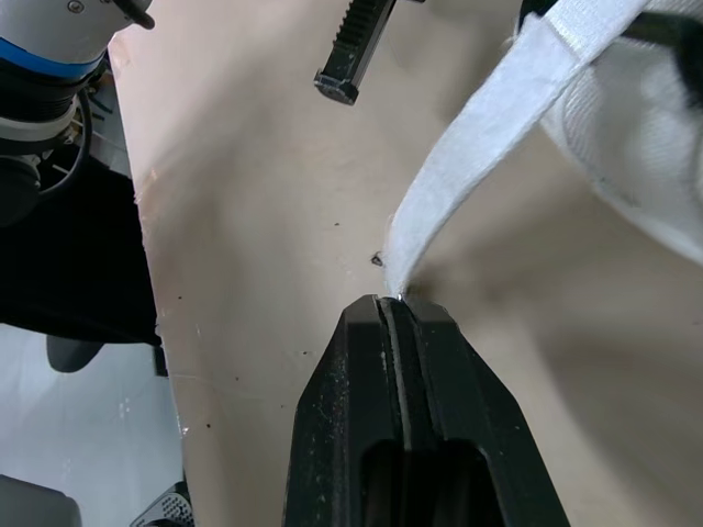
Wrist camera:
Operator: What's the z-distance of pixel (x=288, y=268) from the camera? Use inches.
Robot: 7.0 inches
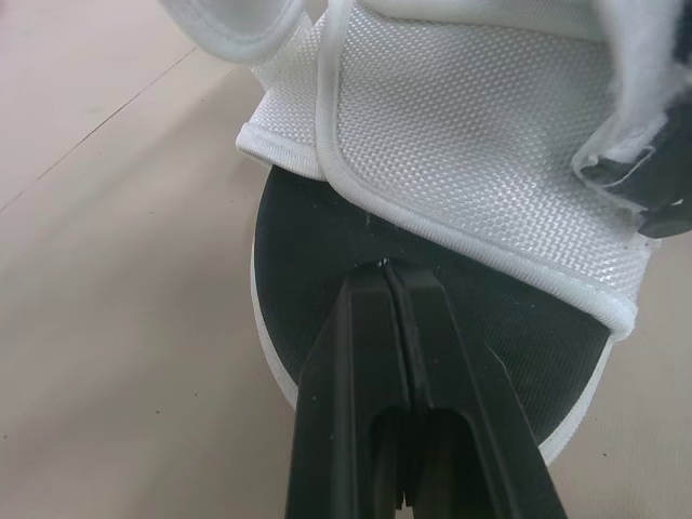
Operator: What's the z-distance of pixel (x=81, y=119) from the camera? Use inches.
Robot: 7.4 inches
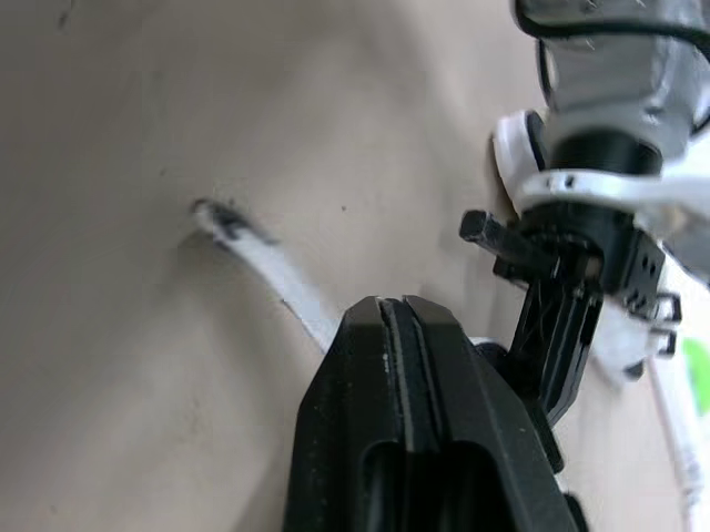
Operator: What's the z-distance of pixel (x=255, y=216) from the camera? Use inches.
Robot: 6.4 inches
